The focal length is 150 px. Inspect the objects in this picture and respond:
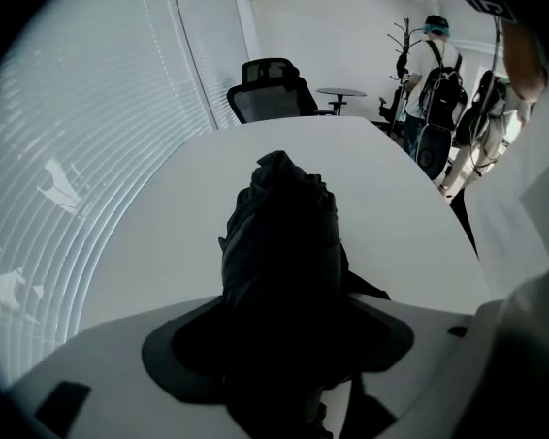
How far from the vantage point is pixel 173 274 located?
6.06 inches

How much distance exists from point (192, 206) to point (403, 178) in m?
0.350

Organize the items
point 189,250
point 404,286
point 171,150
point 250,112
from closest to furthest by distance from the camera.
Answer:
point 404,286 < point 189,250 < point 171,150 < point 250,112

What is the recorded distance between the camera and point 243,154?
31.1 cm

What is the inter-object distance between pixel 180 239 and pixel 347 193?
23.9 centimetres

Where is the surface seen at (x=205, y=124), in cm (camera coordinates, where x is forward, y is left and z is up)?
(60.6, 33.2, 45.5)

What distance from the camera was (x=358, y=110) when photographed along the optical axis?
236.5cm

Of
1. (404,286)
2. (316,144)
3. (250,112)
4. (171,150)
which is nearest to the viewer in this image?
(404,286)

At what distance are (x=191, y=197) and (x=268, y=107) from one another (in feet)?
3.367

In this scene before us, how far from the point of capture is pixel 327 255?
84mm

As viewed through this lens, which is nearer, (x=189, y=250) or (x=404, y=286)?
(x=404, y=286)

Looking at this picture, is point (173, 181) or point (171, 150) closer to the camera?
point (173, 181)

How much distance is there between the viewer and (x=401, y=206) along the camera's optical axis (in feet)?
0.505

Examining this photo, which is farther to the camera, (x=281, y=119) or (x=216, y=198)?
(x=281, y=119)

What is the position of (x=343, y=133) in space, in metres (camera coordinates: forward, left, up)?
(0.314, -0.168, 0.217)

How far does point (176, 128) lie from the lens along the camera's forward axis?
17.54 inches

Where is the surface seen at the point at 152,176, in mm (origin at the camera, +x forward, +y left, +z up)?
(374, 372, 135)

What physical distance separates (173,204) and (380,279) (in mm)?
330

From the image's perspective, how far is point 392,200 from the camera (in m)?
0.164

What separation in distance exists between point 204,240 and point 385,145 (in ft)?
1.287

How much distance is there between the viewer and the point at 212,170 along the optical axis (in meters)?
0.293

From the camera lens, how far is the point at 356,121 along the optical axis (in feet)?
1.199

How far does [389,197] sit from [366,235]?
3.16 inches
